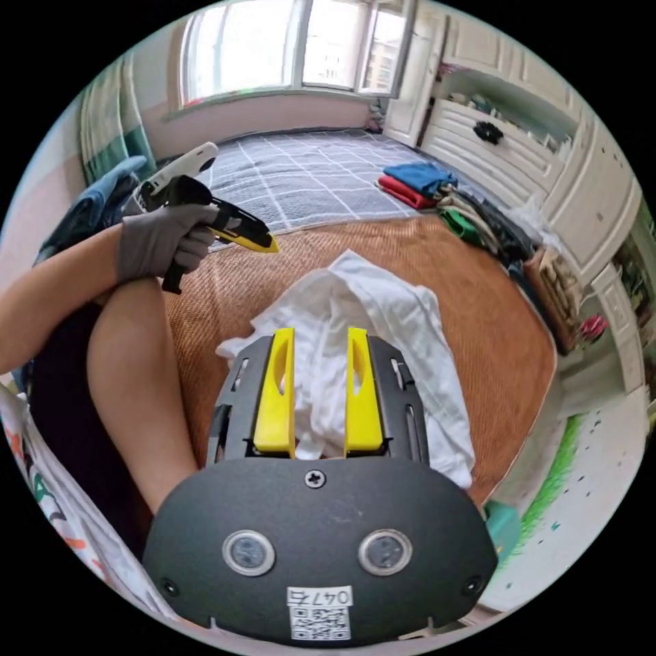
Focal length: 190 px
Checking: how far is pixel [288, 165] from my camera right now? I need it in centimetres. Round it. Digits only.
57
Checking: how far is pixel [487, 241] from my camera right now? I need it in centimetres. Round it. Digits only.
43
Checking: how far is pixel [406, 266] from my camera right now? I need it in centimetres. Round it. Digits only.
36
Checking: how far is pixel [459, 357] from my camera right now? I need it in centimetres. Round it. Digits only.
27
